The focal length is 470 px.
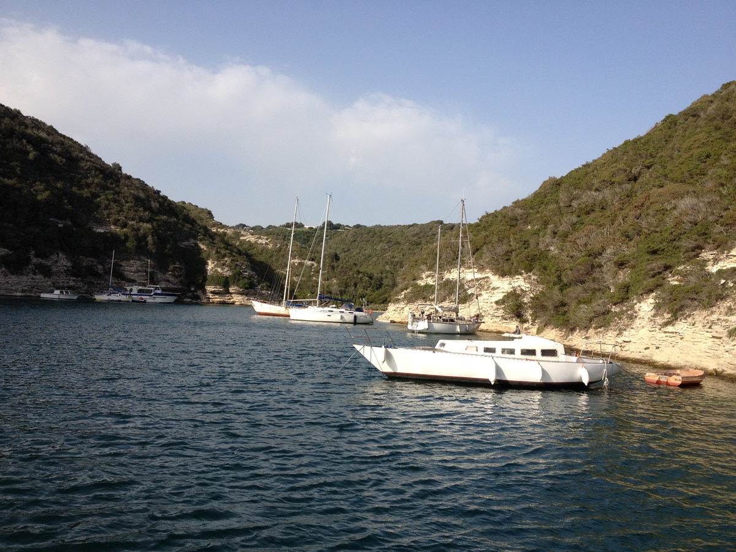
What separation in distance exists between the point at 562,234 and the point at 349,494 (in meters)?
58.2

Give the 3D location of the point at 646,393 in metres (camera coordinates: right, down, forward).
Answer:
(14.43, 6.09, 24.19)

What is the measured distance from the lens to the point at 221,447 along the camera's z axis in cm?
1328

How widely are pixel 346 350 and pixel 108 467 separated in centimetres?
2591

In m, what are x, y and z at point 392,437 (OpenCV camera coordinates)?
(0.80, 5.34, 15.41)

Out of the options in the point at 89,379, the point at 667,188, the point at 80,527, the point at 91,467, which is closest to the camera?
the point at 80,527

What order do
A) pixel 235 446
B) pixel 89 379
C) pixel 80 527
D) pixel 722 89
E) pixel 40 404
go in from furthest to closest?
pixel 722 89 > pixel 89 379 > pixel 40 404 > pixel 235 446 > pixel 80 527

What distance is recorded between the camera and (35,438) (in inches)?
510

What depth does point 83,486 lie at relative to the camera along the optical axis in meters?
10.4

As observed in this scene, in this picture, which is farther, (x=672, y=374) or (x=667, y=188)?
(x=667, y=188)

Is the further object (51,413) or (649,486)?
(51,413)

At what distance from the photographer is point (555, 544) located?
29.9 ft

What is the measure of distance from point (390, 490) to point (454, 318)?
53.5m

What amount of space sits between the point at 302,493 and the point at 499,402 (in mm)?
13476

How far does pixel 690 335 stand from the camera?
3053 cm

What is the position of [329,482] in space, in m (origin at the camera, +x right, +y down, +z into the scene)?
(-0.93, 5.03, 11.37)

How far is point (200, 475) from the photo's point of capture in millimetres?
11281

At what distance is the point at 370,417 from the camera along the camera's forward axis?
17703 mm

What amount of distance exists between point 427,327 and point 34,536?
53.0m

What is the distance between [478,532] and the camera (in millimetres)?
9461

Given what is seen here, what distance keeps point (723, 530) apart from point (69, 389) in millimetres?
21374

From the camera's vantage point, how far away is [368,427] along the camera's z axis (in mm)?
16297

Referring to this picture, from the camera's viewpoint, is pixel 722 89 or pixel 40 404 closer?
pixel 40 404
